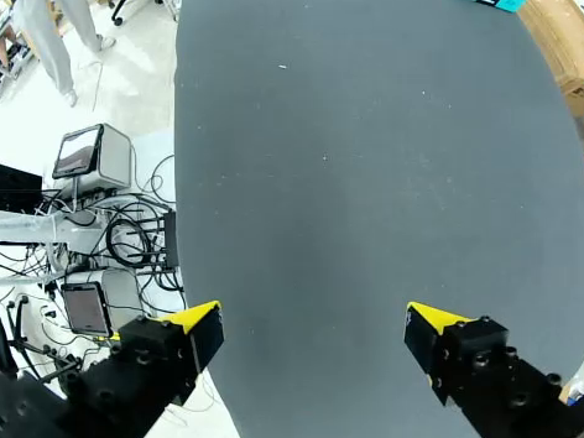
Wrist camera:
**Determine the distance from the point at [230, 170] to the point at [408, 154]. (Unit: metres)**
Somewhere around 0.195 metres.

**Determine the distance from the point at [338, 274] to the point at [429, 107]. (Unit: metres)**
Somewhere around 0.227 metres.

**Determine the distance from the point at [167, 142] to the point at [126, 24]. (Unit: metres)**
Somewhere around 1.213 metres.

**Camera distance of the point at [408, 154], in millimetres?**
Roughly 262 millimetres from the viewpoint.

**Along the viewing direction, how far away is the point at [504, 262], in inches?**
Depth: 9.8 inches.

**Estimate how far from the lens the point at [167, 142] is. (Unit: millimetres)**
It's roughly 976 millimetres from the lens.

